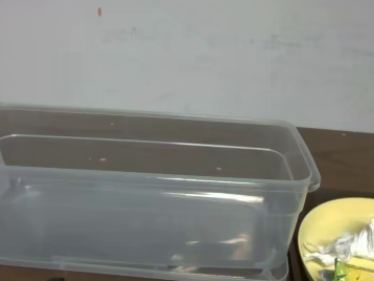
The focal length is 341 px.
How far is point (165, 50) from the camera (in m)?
0.546
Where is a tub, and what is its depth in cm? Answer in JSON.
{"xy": [109, 195], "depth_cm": 26.5}
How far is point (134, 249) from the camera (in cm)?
29.8
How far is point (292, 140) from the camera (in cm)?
32.9
